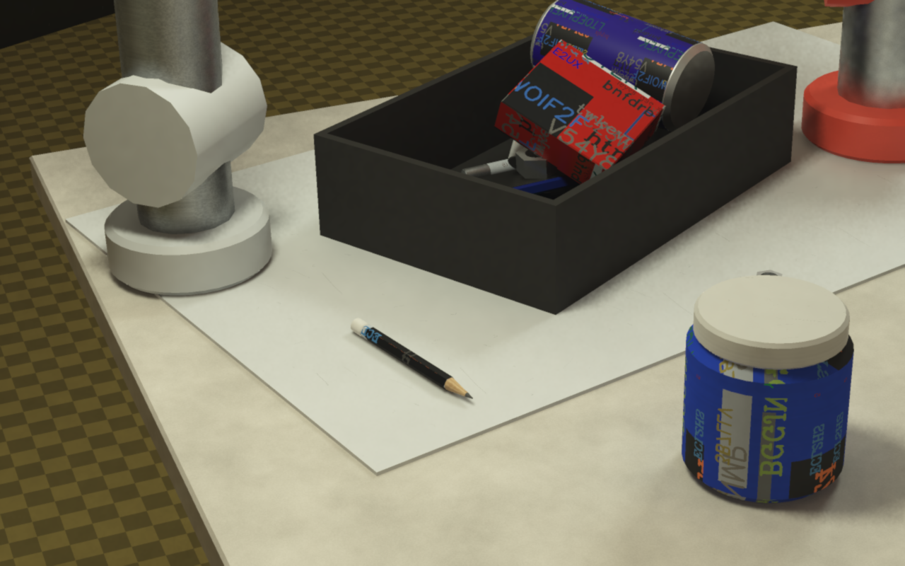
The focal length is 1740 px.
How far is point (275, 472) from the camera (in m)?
0.944
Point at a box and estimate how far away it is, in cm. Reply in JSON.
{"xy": [577, 114], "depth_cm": 115.7}
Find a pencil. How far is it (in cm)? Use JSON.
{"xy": [407, 357], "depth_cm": 103.4}
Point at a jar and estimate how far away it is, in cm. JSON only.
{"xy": [767, 388], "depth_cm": 86.9}
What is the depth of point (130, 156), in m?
1.098
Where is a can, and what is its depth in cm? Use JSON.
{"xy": [633, 54], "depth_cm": 122.8}
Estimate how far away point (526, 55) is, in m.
1.331
